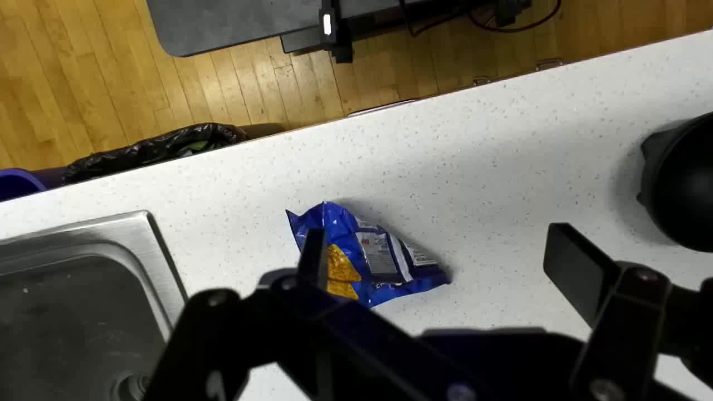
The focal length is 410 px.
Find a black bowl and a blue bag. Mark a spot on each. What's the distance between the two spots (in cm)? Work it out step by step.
Black bowl: pixel (677, 177), depth: about 37.9 cm
Blue bag: pixel (399, 272), depth: about 38.4 cm
Difference in the image plane: about 27.3 cm
Depth difference = 38.4 - 37.9 = 0.5 cm
Straight-line distance = sqrt(difference in the image plane^2 + depth difference^2) = sqrt(27.3^2 + 0.5^2) = 27.3 cm
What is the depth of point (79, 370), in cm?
50.6
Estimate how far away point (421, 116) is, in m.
0.393
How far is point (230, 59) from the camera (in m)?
1.253
